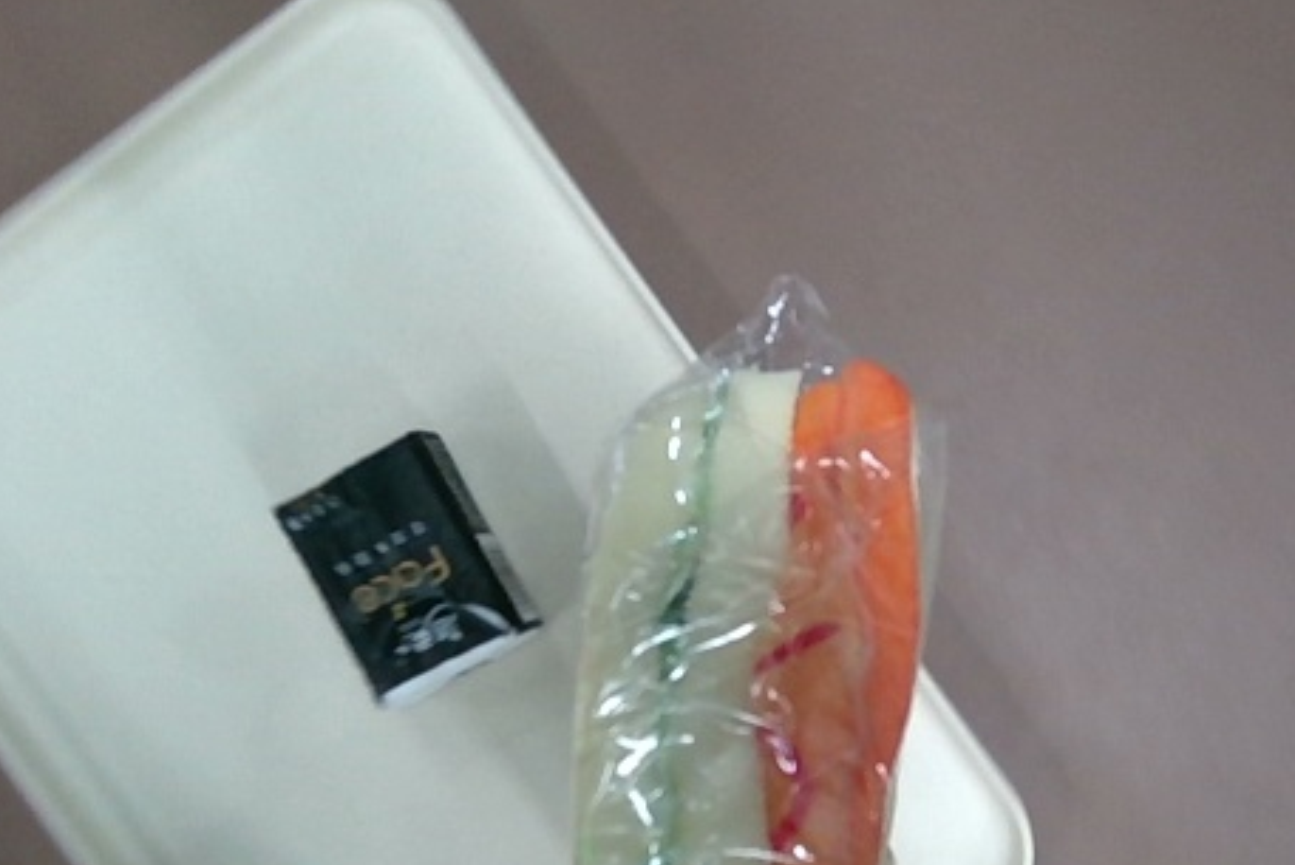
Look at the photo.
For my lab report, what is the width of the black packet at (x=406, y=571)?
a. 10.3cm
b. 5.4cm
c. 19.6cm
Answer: b
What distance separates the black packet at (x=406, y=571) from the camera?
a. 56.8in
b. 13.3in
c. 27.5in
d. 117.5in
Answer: b
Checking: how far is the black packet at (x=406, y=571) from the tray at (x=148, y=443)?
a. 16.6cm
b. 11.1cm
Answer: b
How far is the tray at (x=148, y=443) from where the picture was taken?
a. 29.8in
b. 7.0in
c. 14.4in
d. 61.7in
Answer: c
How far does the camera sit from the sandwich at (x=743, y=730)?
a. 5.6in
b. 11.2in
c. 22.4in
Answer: a
